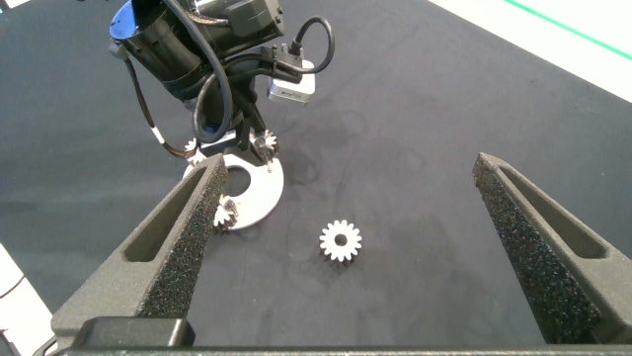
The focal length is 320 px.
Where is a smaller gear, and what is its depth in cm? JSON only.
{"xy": [341, 238], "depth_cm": 40.4}
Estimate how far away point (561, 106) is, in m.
0.522
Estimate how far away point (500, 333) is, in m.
0.362
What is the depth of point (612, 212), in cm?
43.5
